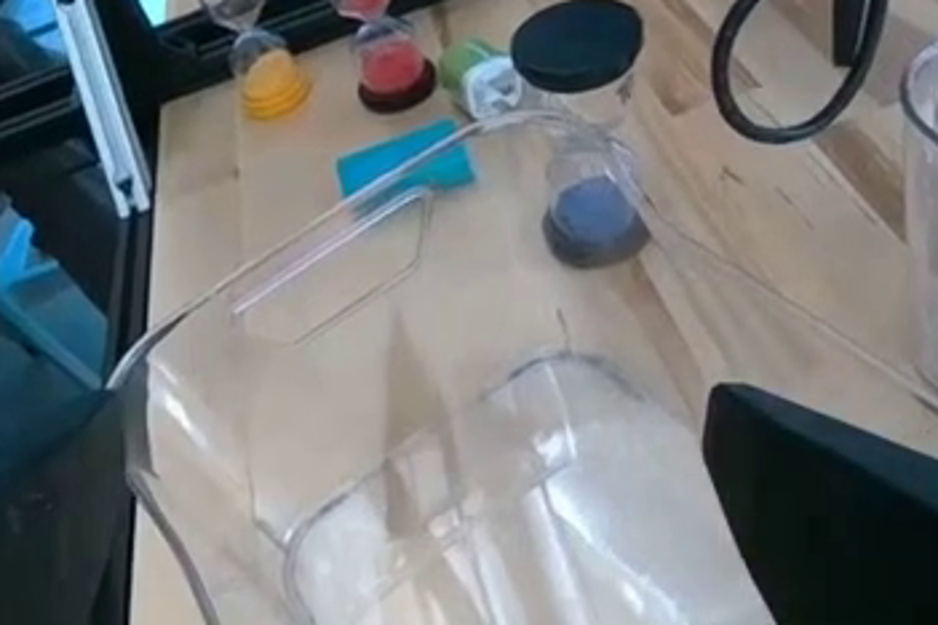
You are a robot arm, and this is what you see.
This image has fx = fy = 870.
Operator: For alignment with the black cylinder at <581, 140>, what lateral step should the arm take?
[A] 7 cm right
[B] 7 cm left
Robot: [A] 7 cm right
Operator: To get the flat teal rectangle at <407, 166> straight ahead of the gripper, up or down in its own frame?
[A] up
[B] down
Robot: [B] down
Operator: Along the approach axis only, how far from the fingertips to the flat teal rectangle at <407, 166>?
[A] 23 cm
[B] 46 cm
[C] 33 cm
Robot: [C] 33 cm
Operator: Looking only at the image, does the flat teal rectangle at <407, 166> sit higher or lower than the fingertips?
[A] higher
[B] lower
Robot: [A] higher
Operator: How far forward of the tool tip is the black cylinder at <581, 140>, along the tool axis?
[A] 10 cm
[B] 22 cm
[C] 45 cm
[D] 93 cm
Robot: [B] 22 cm
